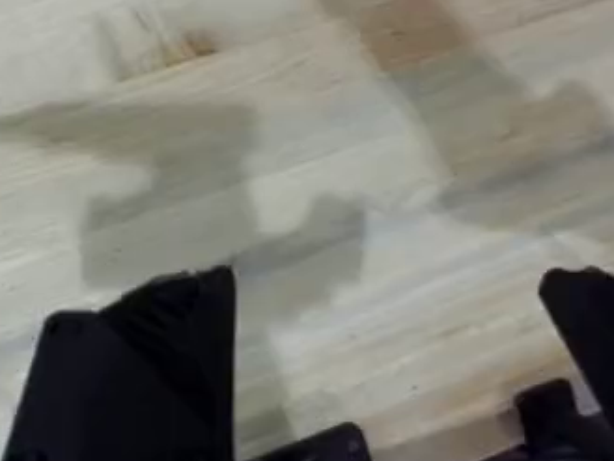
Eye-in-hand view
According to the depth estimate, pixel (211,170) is 476 mm from the camera.
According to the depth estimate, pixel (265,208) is 489 mm from the camera.
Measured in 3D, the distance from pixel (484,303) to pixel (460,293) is 22 mm.
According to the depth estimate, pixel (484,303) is 543 mm from the camera.
